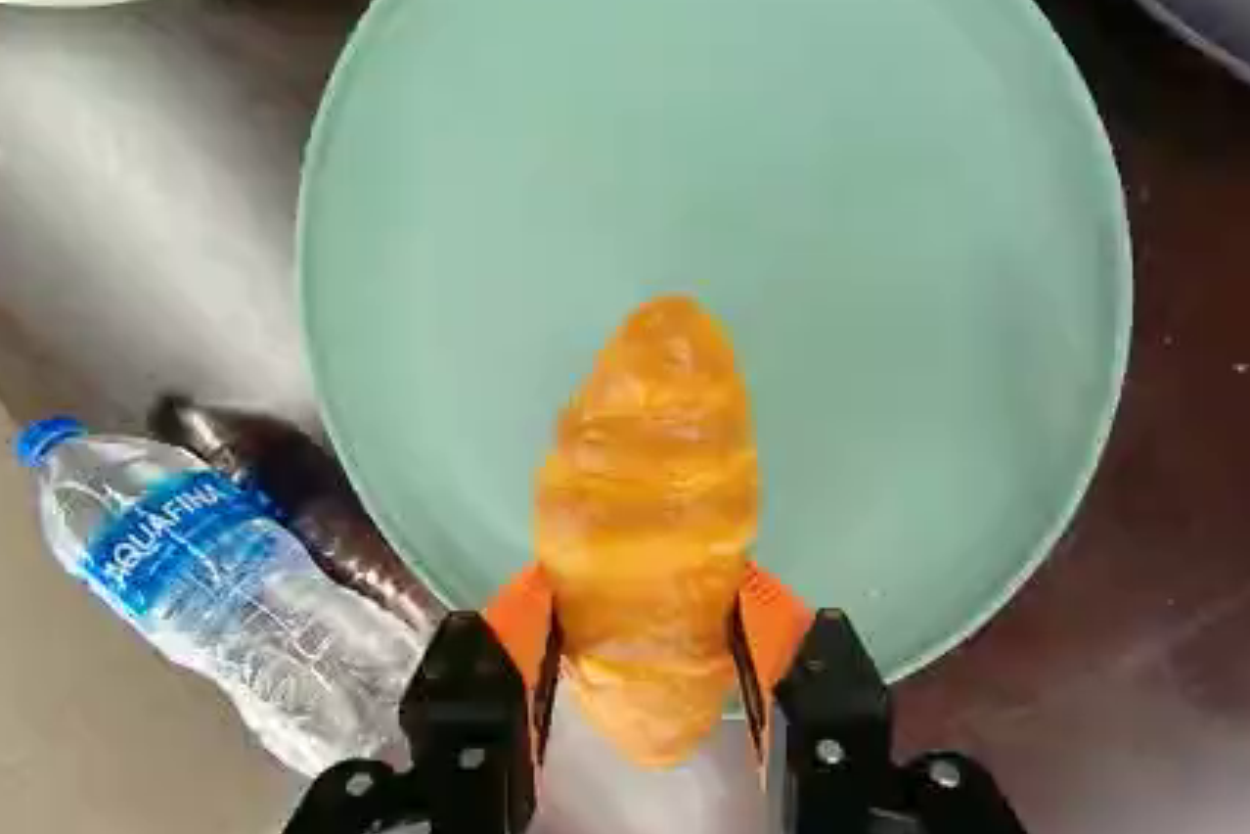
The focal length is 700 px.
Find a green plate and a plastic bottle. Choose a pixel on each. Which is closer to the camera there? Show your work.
Green plate: at (711, 66), depth ≈ 19.3 cm
Plastic bottle: at (151, 524), depth ≈ 27.2 cm
Depths: 19.3 < 27.2
Closer: green plate
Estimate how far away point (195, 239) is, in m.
0.286
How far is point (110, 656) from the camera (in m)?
0.568
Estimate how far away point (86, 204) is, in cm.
30.0
